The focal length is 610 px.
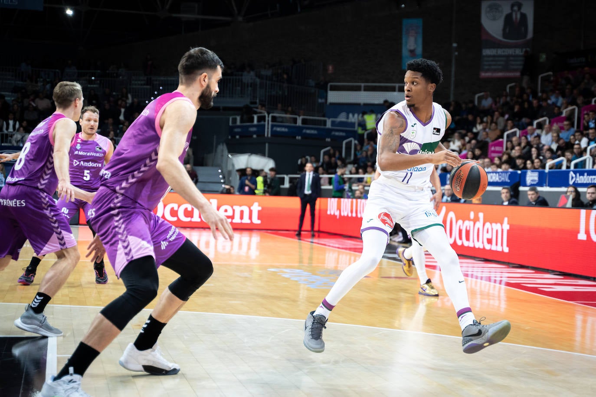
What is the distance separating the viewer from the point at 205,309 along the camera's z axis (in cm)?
610

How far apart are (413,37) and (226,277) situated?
2144 centimetres

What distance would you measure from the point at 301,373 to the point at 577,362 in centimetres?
210

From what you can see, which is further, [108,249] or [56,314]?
[56,314]

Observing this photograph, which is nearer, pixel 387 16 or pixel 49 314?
pixel 49 314

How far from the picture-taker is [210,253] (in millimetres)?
11336

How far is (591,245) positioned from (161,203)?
456 inches

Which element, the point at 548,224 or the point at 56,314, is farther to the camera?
the point at 548,224

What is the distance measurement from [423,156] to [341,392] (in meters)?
1.72

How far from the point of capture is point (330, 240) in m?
15.1

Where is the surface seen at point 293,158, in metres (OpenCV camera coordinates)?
(-0.19, -1.64, 25.30)

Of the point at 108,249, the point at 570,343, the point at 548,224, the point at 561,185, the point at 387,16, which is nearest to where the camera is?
the point at 108,249

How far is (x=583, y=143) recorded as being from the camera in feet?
48.6

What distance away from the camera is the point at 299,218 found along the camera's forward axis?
17516 millimetres

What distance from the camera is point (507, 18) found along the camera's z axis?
2500 centimetres

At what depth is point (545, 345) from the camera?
5.06 m

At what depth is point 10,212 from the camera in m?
4.91

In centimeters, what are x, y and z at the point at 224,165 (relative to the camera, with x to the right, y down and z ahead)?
(-301, -137, 2520)

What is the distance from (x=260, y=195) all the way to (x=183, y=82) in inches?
566

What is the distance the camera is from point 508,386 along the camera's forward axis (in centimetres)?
383

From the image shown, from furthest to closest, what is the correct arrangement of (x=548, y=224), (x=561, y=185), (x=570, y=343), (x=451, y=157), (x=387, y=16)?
(x=387, y=16)
(x=561, y=185)
(x=548, y=224)
(x=570, y=343)
(x=451, y=157)

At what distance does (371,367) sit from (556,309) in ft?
11.6

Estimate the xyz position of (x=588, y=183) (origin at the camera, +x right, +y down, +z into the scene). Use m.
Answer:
(5.74, -0.30, 12.09)
